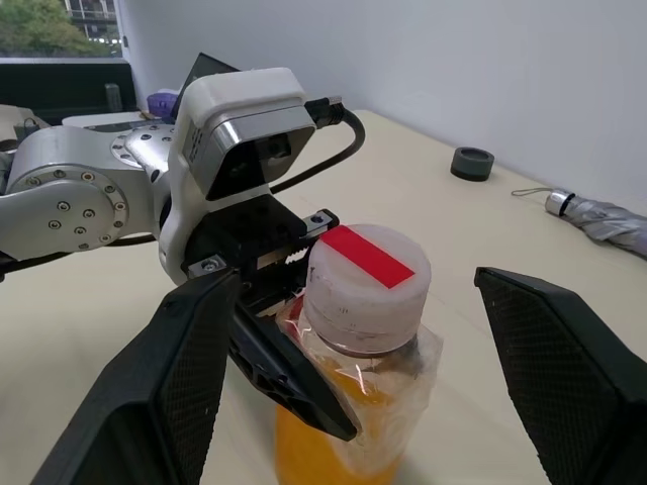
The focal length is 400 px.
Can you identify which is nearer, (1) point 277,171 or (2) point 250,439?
(1) point 277,171

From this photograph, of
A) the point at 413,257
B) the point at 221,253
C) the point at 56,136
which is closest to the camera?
the point at 413,257

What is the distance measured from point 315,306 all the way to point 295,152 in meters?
0.07

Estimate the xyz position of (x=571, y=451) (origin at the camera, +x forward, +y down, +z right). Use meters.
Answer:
(0.067, 0.036, 0.043)

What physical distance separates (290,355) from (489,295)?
72 millimetres

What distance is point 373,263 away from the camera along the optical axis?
0.425 feet

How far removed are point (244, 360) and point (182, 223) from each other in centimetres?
6.7

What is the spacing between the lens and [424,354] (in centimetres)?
14.2

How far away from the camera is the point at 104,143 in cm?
22.7

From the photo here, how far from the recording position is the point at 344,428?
136 millimetres

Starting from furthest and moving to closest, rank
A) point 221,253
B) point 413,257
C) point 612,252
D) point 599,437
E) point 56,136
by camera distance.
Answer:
point 612,252 > point 56,136 > point 221,253 > point 413,257 > point 599,437

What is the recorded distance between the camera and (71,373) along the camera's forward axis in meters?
0.29

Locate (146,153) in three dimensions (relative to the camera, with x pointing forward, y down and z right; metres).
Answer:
(0.222, -0.050, -0.097)

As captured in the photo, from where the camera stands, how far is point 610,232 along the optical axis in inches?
19.33

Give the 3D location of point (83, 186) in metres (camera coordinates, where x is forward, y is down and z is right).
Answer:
(0.207, -0.029, -0.123)

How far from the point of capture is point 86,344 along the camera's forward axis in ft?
1.02

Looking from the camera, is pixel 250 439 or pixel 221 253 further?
pixel 250 439

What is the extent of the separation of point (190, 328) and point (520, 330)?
67mm

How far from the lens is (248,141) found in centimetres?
13.7

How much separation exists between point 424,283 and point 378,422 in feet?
0.17

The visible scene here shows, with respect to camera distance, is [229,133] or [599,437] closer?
[599,437]

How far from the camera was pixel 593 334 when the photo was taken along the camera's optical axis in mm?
67
